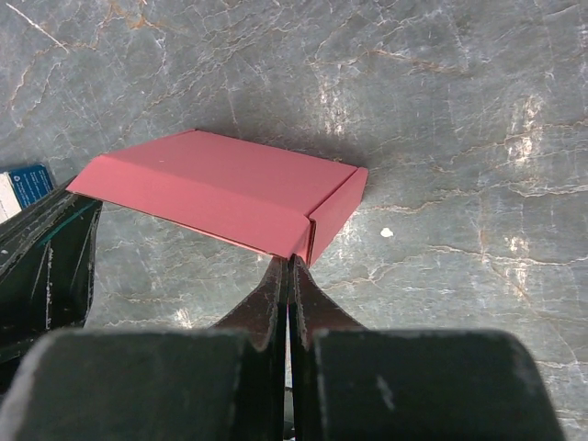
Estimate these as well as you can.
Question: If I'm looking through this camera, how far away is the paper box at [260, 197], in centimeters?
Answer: 16.0 centimeters

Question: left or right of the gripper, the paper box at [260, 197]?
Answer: left

